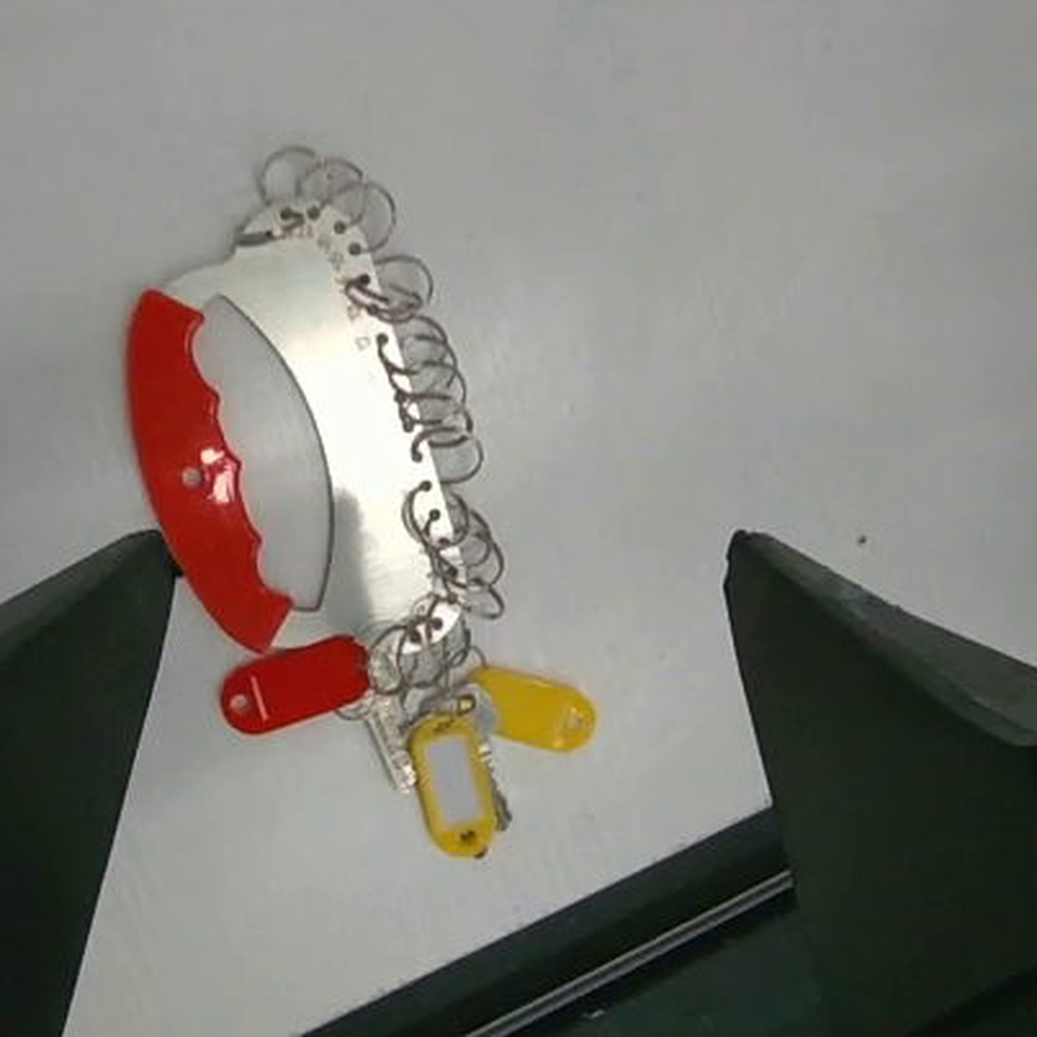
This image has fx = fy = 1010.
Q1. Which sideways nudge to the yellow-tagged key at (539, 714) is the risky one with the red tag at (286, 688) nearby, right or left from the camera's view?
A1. left

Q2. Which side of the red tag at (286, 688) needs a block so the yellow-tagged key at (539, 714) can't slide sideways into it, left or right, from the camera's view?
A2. right

